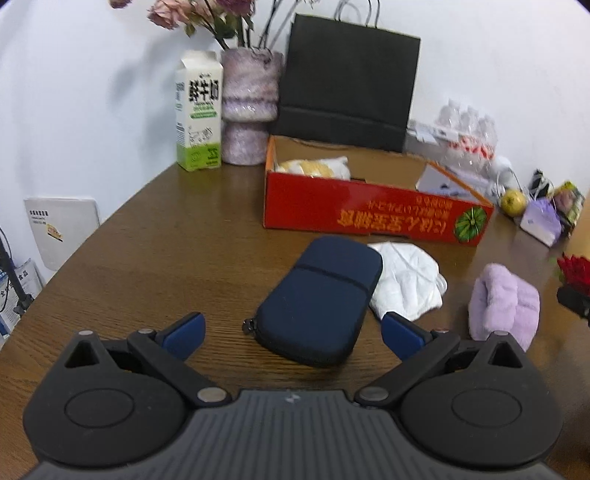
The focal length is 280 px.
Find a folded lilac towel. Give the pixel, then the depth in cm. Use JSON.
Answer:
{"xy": [505, 300], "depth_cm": 17.6}

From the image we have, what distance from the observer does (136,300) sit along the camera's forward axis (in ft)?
0.68

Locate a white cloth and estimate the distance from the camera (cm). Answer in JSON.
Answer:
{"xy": [406, 283], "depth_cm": 22.7}

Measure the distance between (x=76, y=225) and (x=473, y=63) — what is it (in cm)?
130.5

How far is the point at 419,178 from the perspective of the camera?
1.769ft

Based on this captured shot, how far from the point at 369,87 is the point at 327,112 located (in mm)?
101

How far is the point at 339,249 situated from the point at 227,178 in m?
0.30

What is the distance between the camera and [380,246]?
0.29 meters

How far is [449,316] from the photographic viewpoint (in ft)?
0.76

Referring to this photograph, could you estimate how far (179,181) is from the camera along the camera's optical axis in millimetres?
446

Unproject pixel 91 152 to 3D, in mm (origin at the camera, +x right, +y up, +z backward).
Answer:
(-596, 263, -621)

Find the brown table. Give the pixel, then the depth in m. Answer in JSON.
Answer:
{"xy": [147, 265], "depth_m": 0.248}

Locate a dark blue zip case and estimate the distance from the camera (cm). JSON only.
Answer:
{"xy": [319, 299], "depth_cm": 19.6}

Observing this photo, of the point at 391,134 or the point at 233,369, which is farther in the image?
the point at 391,134

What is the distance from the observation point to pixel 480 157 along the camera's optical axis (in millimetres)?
577

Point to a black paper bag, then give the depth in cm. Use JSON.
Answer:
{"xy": [347, 81], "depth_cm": 46.2}

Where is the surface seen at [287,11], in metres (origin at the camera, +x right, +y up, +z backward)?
(-0.017, 0.516, -0.466)

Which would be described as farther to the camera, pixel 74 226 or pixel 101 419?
pixel 74 226

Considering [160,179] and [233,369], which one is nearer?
[233,369]

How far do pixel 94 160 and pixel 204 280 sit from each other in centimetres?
69.8

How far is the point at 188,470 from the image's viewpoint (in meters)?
0.03

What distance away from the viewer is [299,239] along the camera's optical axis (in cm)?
32.0

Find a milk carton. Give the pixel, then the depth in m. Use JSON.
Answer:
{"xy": [198, 110], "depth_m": 0.443}
